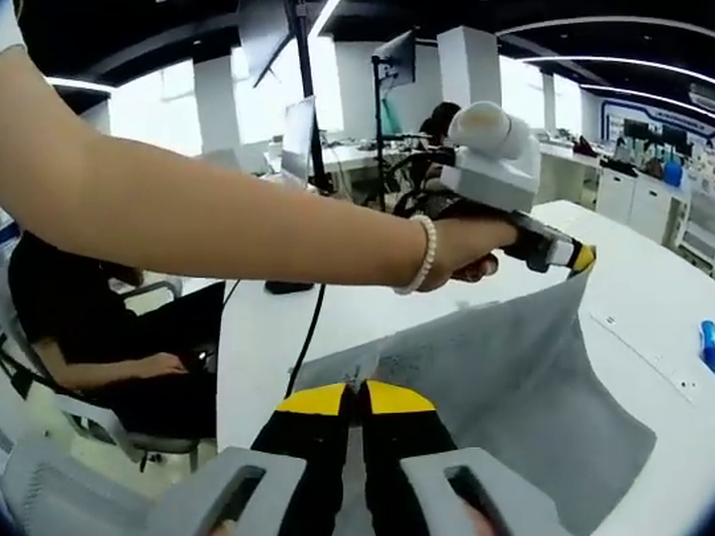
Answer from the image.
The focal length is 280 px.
The estimated depth of the spot at (367,330) from the camera is 0.40 meters.
Taking depth into account, the spot at (556,197) and the spot at (367,330) are 3.62 meters apart.
In this photo, of the spot at (405,74) and the spot at (472,40), the one closer to the camera is the spot at (405,74).
Along the camera's viewing axis, the spot at (367,52) is 3.97 meters out.
As the crow flies, the spot at (367,52) to the spot at (405,74) is 3.73 meters.
Of the two, the spot at (556,197) and the spot at (274,205), the one nearest the camera is the spot at (274,205).
The estimated depth of the spot at (469,187) from the camera is 0.19 meters.
